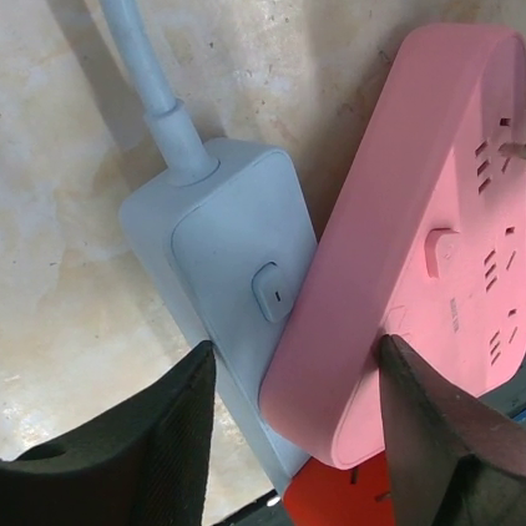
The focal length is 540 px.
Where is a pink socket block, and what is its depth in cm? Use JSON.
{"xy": [418, 276], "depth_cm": 15.3}
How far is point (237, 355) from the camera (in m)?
0.153
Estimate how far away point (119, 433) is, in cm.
8.2
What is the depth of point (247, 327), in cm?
15.1
